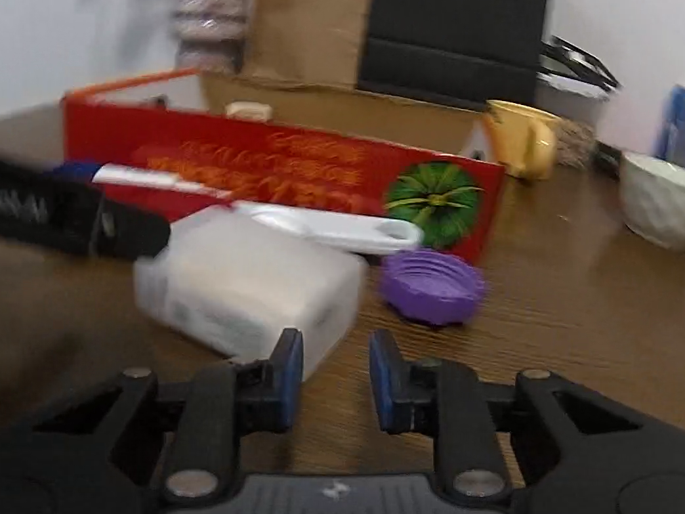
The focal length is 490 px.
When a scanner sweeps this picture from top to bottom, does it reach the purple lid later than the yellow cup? yes
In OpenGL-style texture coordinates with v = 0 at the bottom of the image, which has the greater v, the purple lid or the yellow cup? the yellow cup
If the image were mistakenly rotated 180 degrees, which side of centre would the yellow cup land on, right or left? left
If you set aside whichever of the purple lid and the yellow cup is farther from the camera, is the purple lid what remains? yes
